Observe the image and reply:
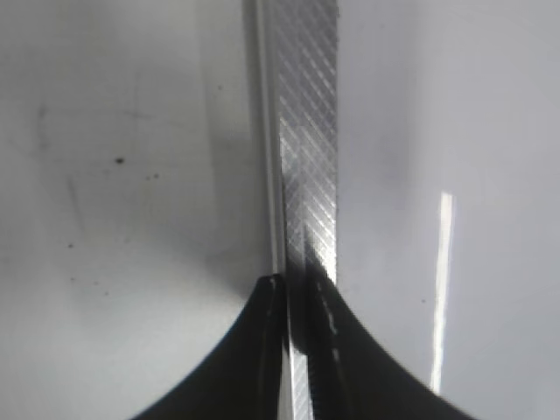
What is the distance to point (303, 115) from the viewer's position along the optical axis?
101mm

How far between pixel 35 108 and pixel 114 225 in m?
0.03

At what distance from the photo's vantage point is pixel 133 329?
0.13 metres

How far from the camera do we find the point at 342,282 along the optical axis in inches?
5.02

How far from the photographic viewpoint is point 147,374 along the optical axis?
13.5cm

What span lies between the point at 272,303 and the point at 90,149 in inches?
2.34

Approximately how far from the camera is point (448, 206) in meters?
0.13

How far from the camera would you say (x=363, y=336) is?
8.7cm

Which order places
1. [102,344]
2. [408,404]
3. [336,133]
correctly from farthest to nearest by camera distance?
1. [102,344]
2. [336,133]
3. [408,404]

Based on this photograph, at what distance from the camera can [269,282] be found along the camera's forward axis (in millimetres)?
112

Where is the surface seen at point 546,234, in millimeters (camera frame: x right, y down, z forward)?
(91, 13, 149)

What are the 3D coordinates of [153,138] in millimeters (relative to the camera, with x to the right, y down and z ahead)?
(-33, -15, 112)

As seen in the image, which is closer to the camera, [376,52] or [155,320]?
[376,52]

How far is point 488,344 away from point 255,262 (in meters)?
0.09

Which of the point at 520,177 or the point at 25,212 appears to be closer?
the point at 25,212

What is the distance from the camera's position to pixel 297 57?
0.316 ft

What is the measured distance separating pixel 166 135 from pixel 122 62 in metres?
0.02

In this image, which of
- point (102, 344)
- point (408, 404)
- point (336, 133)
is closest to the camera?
point (408, 404)

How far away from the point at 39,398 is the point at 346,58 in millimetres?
129

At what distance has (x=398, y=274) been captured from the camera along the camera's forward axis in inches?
5.18

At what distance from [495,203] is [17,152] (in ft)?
0.44

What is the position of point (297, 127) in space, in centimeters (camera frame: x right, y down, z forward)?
(0.4, -1.6, 10.1)
